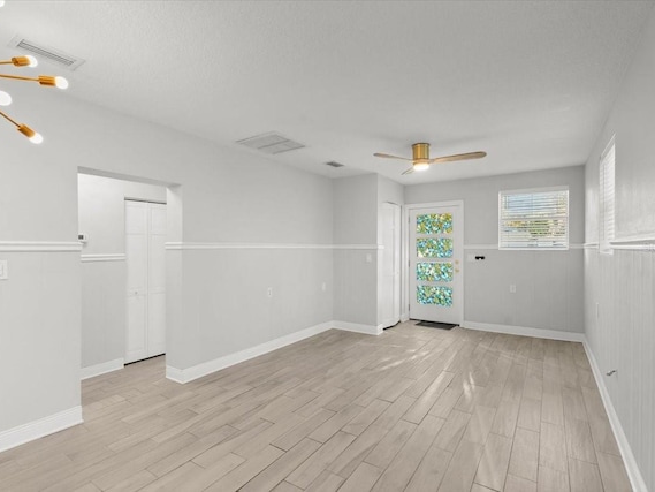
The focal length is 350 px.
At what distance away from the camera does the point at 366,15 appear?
6.02 ft

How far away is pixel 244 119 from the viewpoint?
3.36 meters

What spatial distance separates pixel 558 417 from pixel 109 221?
4.99m

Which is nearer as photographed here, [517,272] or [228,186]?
[228,186]

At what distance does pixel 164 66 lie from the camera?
239cm

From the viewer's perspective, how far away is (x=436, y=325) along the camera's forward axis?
20.1ft

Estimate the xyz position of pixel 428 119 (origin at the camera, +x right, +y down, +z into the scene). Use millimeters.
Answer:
(966, -1206, 3294)

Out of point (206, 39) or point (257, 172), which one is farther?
point (257, 172)

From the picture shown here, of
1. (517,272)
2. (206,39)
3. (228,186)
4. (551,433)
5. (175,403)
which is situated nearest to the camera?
(206,39)

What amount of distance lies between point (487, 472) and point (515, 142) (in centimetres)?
338

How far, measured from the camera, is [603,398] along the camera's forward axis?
123 inches

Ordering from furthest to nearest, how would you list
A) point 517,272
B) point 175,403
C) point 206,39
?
point 517,272 → point 175,403 → point 206,39

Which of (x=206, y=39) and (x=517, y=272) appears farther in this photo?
(x=517, y=272)

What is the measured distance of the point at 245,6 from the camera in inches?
70.4

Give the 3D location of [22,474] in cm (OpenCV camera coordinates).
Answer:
(-194, 145, 224)

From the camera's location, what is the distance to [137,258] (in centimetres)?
447

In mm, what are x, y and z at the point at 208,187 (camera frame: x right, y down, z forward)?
(-1364, -675, 4021)

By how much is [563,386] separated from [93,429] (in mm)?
4298

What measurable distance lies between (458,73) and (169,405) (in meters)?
3.66

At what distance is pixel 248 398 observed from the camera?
3303mm

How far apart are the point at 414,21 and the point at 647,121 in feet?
4.54

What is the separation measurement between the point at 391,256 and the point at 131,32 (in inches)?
197

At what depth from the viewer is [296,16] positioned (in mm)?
1857
